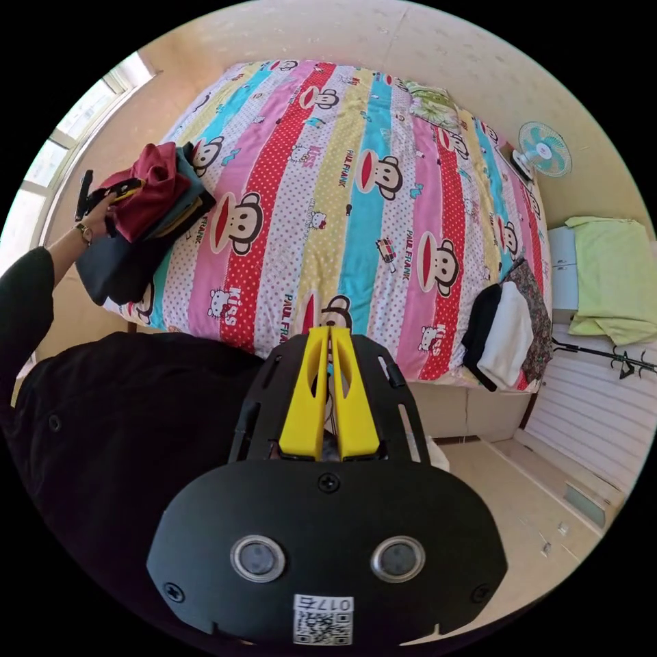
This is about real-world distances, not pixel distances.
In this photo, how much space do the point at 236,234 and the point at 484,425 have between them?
259.9 cm

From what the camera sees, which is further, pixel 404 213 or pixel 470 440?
pixel 470 440

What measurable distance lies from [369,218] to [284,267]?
0.321 meters

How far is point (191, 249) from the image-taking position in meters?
0.497

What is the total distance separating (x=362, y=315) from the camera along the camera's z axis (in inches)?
22.75

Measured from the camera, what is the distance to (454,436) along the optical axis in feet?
4.925

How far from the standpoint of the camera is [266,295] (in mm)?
531

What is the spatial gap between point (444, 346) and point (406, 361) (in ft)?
0.548

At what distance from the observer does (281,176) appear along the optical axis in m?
0.496

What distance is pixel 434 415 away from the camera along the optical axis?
144.9 cm

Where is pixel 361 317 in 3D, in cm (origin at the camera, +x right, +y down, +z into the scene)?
(10.1, -5.1, 57.7)

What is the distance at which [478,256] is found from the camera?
1.979 ft

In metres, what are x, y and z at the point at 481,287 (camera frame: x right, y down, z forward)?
(0.625, -0.192, 0.615)

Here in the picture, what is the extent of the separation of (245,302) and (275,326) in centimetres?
11.7

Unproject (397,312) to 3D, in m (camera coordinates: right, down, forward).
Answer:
(0.223, -0.071, 0.588)

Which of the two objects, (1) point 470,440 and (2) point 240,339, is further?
(1) point 470,440

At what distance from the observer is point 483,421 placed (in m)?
1.518

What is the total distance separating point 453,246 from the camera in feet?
1.925

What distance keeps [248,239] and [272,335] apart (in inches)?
11.94

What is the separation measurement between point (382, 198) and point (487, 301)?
554 millimetres
